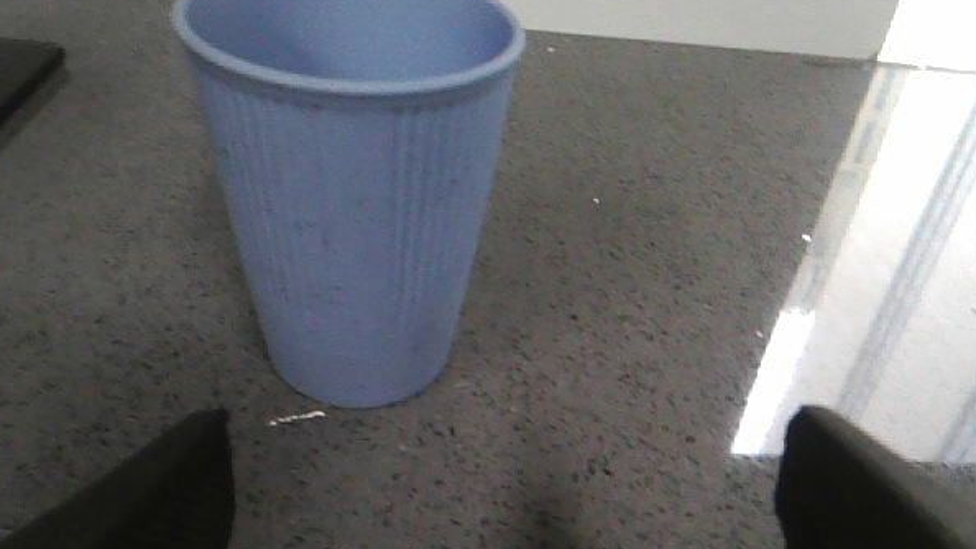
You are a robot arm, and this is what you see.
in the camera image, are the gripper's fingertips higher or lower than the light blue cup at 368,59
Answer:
In the camera image, the gripper's fingertips appear lower than the light blue cup at 368,59.
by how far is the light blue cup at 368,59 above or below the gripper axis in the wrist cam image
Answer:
That's 0.04 metres up, gripper frame.
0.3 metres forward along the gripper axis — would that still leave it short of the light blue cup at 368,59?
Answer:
no
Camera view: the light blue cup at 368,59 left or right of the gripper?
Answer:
My answer: left.
